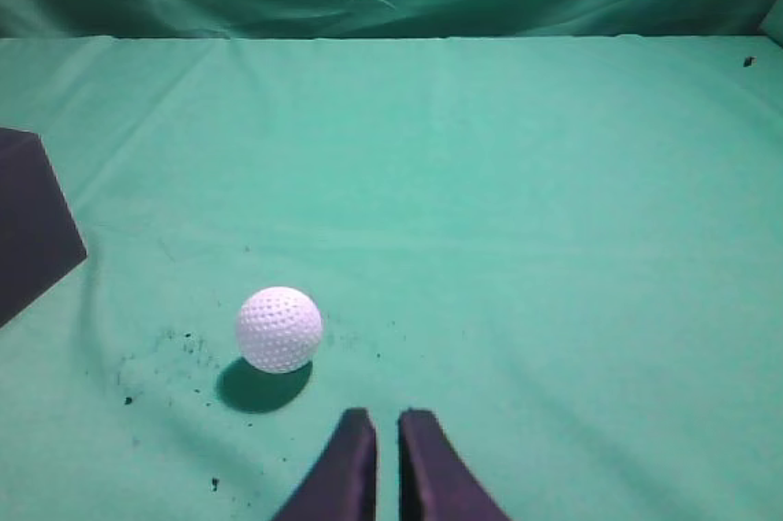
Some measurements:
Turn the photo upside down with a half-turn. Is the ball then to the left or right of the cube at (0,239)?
left
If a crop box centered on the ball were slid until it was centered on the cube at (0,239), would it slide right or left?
left
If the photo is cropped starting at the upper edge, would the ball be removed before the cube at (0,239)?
no
